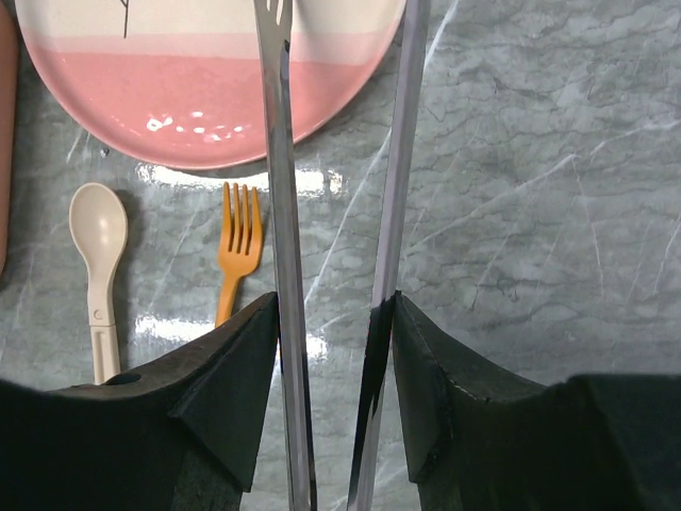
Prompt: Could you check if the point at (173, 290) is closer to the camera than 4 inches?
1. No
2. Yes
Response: 1

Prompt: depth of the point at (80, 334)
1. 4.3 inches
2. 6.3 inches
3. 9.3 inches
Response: 3

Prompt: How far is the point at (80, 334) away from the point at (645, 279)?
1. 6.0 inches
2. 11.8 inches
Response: 2

